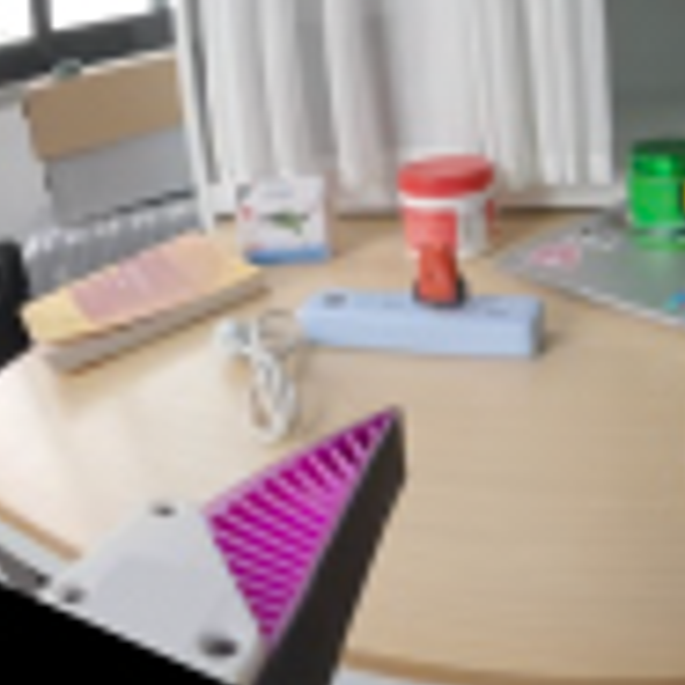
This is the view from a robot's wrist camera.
The point at (475, 283) vs the green cup at (666, 195), which is nearer the lens?
That's the green cup at (666, 195).
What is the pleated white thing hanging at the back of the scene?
It looks like a white curtain.
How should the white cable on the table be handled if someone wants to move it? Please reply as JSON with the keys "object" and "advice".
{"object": "white cable", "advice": "Lift the whole bundle gently, and avoid tugging on it in case it is attached to something."}
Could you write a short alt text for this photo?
A gripper with a purple ribbed finger reaches over a wooden tabletop holding assorted everyday items, with white curtains behind.
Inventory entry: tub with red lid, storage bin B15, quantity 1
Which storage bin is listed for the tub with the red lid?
The tub with the red lid is listed under storage bin B15.
